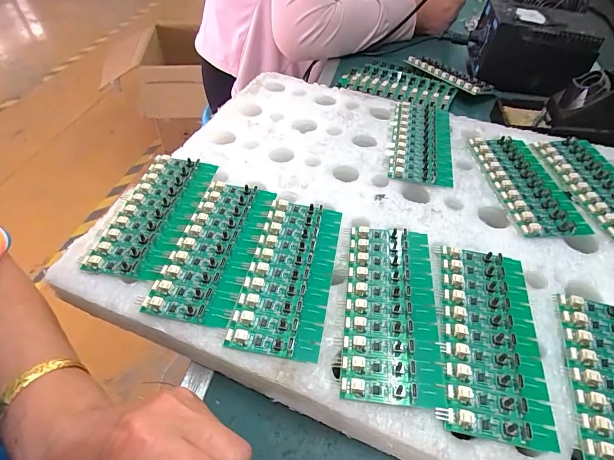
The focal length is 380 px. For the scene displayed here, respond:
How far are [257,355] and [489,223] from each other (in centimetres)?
22.8

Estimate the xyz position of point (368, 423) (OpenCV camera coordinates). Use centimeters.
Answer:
(3.6, 11.3, 22.4)

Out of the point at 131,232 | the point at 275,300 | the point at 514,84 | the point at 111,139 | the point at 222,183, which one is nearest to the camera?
the point at 275,300

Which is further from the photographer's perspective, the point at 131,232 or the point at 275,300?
the point at 131,232

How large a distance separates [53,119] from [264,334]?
7.599 ft

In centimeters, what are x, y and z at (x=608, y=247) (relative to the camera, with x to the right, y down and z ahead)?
(25.0, 1.4, 31.7)

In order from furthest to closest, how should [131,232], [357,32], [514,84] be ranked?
[357,32]
[514,84]
[131,232]

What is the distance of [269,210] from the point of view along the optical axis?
330 mm

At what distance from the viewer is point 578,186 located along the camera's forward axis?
0.358 m

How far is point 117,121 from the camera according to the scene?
189.7cm

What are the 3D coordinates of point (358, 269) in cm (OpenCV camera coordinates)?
(3.9, 3.0, 28.9)

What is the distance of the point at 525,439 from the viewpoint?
21.5 centimetres

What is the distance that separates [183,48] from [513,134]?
1.549 metres

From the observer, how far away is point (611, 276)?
0.971 ft

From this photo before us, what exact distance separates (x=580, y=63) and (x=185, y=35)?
4.877 ft

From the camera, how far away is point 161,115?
142.6 cm

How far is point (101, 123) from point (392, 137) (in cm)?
192.7

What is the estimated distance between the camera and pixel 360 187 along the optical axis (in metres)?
0.364

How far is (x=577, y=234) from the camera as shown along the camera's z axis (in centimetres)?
32.6

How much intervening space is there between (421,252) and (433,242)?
23mm

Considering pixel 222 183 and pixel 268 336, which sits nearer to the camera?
pixel 268 336

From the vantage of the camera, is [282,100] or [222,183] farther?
[282,100]

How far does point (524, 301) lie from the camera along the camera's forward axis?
0.280m
